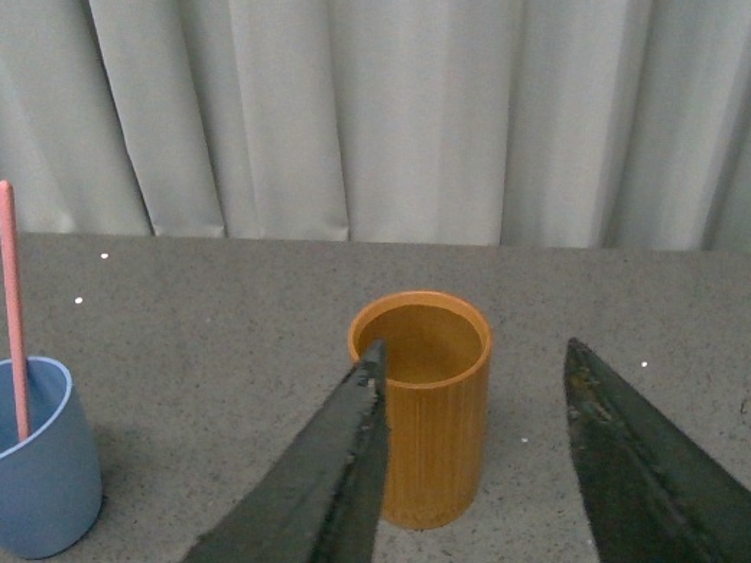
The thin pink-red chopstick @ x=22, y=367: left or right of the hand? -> left
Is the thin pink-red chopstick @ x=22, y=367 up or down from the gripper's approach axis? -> down
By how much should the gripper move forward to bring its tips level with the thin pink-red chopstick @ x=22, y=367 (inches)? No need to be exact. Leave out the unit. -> 6
